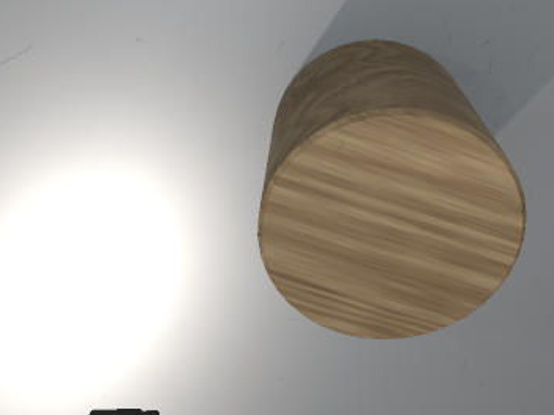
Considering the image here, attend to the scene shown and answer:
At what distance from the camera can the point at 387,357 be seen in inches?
9.26

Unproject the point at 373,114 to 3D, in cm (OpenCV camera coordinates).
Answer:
(2.0, -1.9, 12.5)

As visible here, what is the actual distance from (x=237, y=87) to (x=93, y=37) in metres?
0.043

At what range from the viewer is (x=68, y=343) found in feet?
0.784

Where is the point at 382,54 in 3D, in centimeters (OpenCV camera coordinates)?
(2.8, -4.1, 16.2)

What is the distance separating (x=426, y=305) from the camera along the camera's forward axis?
0.147 metres

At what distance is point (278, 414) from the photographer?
0.828 feet

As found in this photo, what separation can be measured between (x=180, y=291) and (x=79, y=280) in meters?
0.036

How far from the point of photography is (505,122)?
18.8 centimetres

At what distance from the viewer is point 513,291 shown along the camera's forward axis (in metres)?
0.217

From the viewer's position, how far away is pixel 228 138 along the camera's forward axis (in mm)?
196

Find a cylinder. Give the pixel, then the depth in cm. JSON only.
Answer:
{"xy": [385, 196], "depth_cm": 13.3}

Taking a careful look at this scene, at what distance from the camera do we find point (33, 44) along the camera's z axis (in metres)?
0.185
